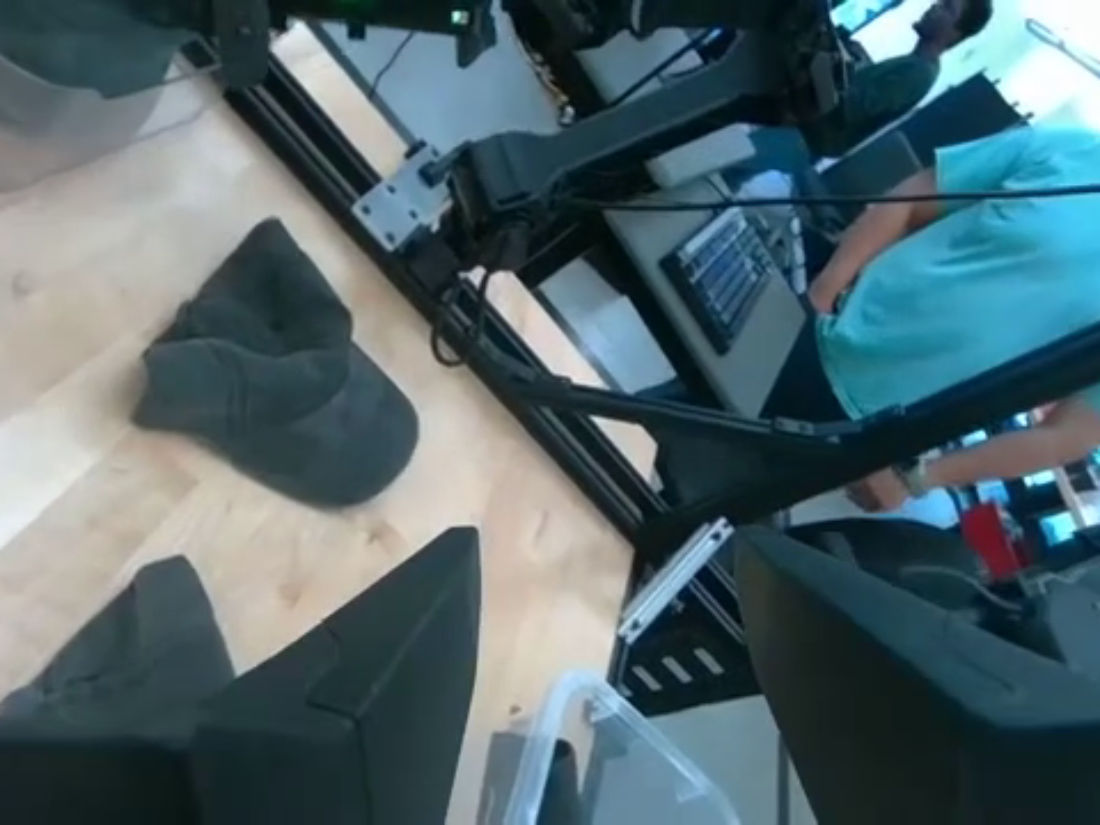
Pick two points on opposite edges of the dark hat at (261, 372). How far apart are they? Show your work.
Physical size ≈ 17.5 cm
Endpoints: (187, 305), (386, 485)
Size in the image = √((386 - 187)² + (485 - 305)²) = 268 px
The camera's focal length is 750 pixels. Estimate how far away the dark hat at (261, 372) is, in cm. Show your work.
Distance from the camera = focal length × physical size / size in the image = 750 × 17.5 / 268 = 49.0 cm
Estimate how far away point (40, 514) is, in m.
0.371
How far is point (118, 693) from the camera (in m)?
0.339
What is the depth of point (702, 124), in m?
0.590
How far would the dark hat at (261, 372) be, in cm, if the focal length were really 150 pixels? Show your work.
Distance from the camera = focal length × physical size / size in the image = 150 × 17.5 / 268 = 9.8 cm
